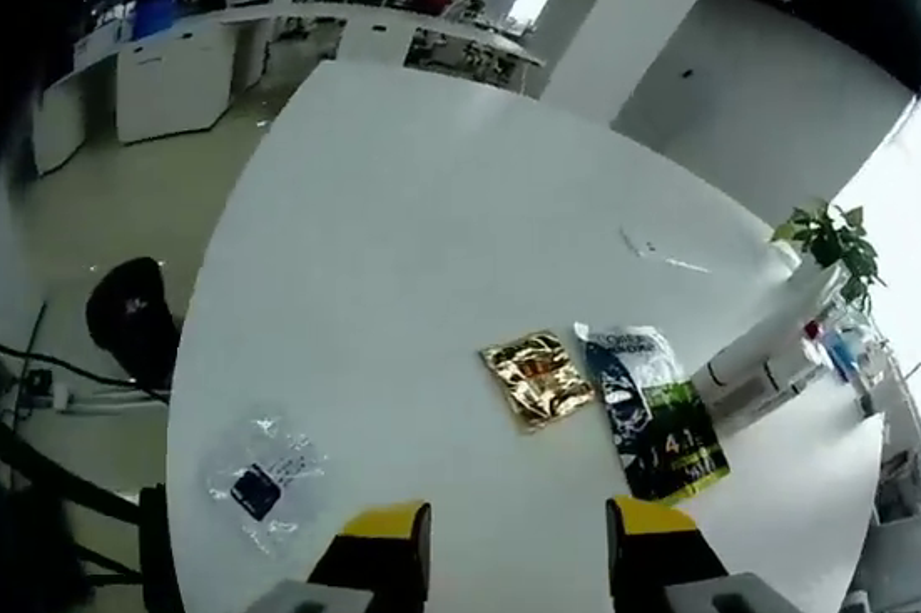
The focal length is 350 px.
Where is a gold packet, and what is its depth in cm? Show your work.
Location: (535, 379)
Endpoints: (516, 340), (563, 415)
Span in pixels = sqrt((563 - 516)**2 + (415 - 340)**2) = 89 px
Physical span ~ 6.0 cm
Depth = focal length * physical span / span in pixels = 350 * 6.0 / 89 = 23.6 cm
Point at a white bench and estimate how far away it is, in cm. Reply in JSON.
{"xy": [398, 254], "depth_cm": 24.6}
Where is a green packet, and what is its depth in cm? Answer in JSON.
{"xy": [657, 416], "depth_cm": 25.1}
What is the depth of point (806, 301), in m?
0.191
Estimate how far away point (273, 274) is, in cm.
19.2
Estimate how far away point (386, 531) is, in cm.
8.3
